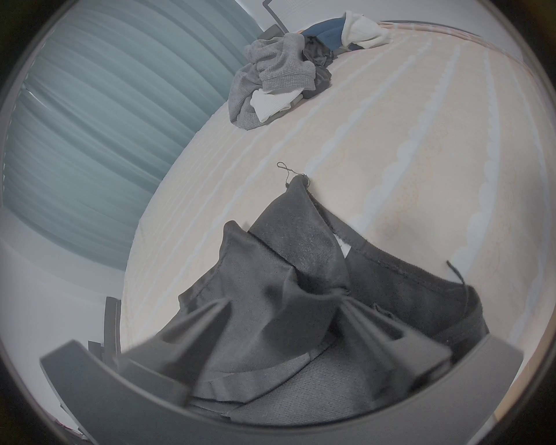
Please tell me whether the point at 410,235 or the point at 170,276 is farther from the camera. point at 170,276
Find the depth of the point at 361,261. Give it in m. Roughly is fine. Digits only. 0.09
How much distance separates the camera from the point at 382,221, in m? Roughly is fine. Digits only. 0.09
How far into the scene is the point at 195,158, counting from the camera, in m? Roughly is fine. Digits only. 0.51
How far away does the point at 259,314 sit from the point where this was shot, in m? Roughly is fine. Digits only. 0.11
